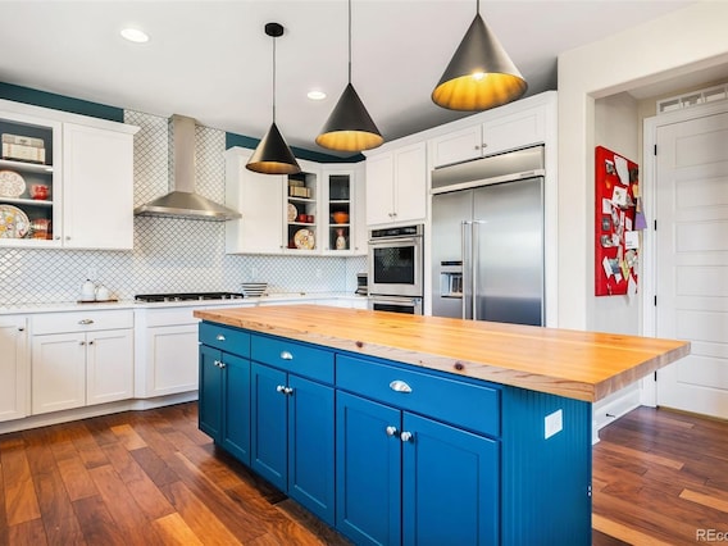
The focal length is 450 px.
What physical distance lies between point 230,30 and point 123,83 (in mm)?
1322

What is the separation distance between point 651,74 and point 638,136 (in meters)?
1.24

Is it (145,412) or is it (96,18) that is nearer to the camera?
(96,18)

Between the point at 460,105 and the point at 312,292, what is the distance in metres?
3.80

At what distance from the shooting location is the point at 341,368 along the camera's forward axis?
181 cm

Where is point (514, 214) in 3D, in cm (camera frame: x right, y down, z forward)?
(111, -43, 331)

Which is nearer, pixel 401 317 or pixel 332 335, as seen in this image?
pixel 332 335

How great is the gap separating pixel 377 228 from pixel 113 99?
2.60m

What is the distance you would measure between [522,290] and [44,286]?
3.82 m

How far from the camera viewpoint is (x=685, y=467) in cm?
263

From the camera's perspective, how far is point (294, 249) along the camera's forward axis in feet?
16.7

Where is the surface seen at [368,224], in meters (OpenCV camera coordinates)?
(0.05, -0.50, 4.67)

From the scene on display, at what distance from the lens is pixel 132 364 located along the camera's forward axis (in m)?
3.74

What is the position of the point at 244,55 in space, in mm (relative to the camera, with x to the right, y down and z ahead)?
(-823, -1494, 3125)

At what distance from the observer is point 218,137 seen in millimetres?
4760

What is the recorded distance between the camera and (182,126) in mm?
4309

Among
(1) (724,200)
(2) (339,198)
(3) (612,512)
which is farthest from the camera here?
(2) (339,198)

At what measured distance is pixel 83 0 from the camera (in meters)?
2.52

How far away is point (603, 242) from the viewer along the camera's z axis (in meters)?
3.19

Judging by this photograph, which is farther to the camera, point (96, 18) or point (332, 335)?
point (96, 18)

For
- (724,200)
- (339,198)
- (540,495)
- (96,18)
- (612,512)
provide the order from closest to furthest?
(540,495) < (612,512) < (96,18) < (724,200) < (339,198)

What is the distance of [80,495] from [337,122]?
91.3 inches

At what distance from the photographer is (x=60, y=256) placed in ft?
12.6
